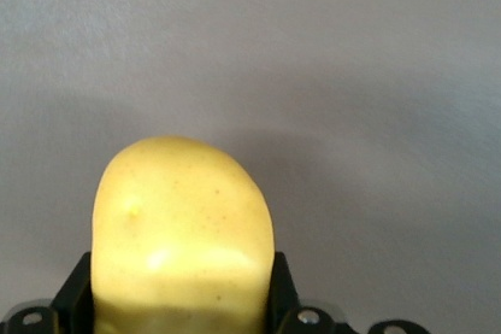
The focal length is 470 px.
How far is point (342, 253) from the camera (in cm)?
21.9
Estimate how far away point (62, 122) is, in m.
0.225
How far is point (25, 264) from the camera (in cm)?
23.5
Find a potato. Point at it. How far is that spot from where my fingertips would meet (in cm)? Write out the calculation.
Where the fingertips would meet: at (183, 296), depth ≈ 16.4 cm
Potato: at (181, 220), depth ≈ 11.9 cm
Forward = object depth - fingertip depth = 11.9 - 16.4 = -4.5 cm
Right of the fingertips ≈ 0.2 cm
Down from the fingertips ≈ -3.7 cm
Total distance = sqrt(forward^2 + right^2 + down^2) = sqrt((-4.5)^2 + 0.2^2 + (-3.7)^2) = 5.8 cm
